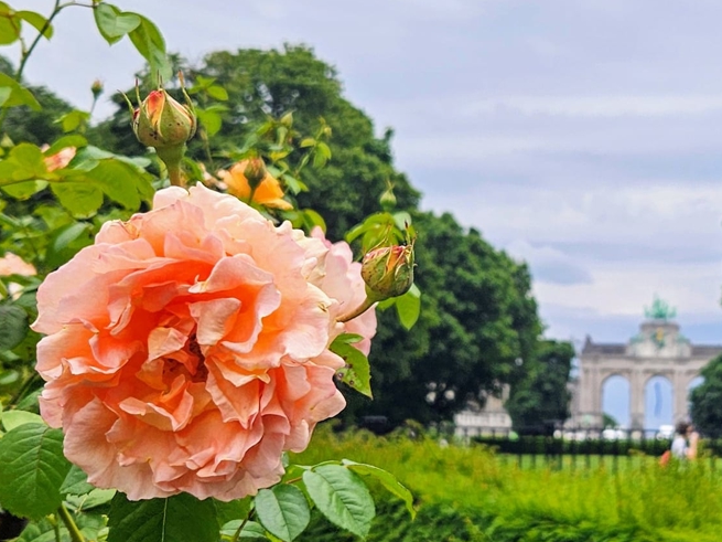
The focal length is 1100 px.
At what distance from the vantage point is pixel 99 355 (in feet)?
2.77

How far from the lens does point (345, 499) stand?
127cm

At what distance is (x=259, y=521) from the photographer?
1.25m

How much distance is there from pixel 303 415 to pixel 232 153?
5.57 feet

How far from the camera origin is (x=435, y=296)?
29040 mm

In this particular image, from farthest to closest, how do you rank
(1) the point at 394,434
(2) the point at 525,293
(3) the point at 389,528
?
(2) the point at 525,293 > (1) the point at 394,434 > (3) the point at 389,528

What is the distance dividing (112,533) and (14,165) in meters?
0.97

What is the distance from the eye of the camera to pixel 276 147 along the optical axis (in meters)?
2.82

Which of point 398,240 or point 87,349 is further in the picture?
point 398,240

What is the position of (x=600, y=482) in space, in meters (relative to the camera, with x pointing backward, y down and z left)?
(-4.48, 0.85, -0.97)

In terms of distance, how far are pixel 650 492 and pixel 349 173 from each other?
20636 mm

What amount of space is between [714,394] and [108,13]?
66.1 meters

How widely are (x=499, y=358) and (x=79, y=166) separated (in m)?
34.0

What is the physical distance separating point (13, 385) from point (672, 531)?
2379 millimetres

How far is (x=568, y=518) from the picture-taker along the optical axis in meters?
4.14

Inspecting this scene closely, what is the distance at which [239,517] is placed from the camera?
1122 millimetres

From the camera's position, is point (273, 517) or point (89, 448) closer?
point (89, 448)

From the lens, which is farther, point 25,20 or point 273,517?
point 25,20

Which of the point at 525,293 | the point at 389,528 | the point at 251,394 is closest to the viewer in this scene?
the point at 251,394

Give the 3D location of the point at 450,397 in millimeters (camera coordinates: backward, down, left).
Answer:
(-35868, 4106, -2893)

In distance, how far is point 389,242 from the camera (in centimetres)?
111

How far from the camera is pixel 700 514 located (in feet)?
12.6

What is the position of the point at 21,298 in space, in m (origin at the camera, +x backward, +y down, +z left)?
(-1.73, 0.04, 0.53)
